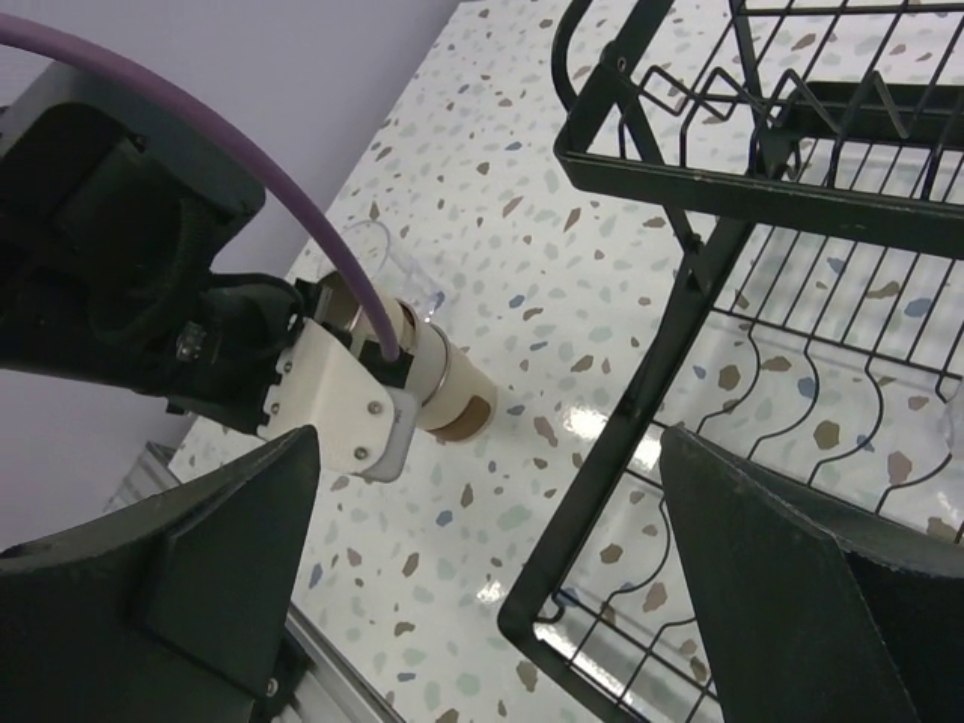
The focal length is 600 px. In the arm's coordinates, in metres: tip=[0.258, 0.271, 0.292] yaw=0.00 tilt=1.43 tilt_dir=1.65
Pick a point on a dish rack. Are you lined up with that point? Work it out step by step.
Dish rack: pixel (802, 164)
Where the gripper would land, going straight down: (718, 601)
Offset right in the image ≈ 0.120 m
Offset up in the image ≈ 0.294 m
Image right, in the arm's axes = (cos(yaw), sin(yaw)) = (cos(0.00), sin(0.00)) = (1.000, 0.000)
Image up, in the arm's axes = (-sin(yaw), cos(yaw)) = (0.000, 1.000)
Move = offset right × image right + offset up × image up = 0.120 × (1.000, 0.000) + 0.294 × (0.000, 1.000) = (0.120, 0.294) m
New position = tip + move = (0.258, 0.271) + (0.120, 0.294) = (0.378, 0.565) m
Distance to move = √(0.120² + 0.294²) = 0.318 m
Lined up (within 0.02 m)? 0.318 ≥ 0.02, so no
